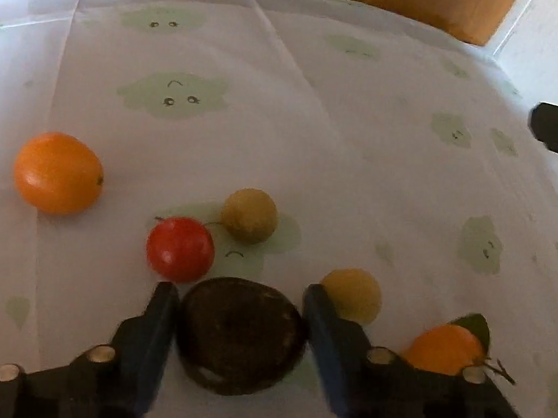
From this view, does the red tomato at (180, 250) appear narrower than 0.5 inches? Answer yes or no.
No
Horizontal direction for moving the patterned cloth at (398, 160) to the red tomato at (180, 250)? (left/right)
Left
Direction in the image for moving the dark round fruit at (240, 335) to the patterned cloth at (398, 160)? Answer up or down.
Up
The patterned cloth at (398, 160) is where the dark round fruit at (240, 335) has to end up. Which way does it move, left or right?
Right
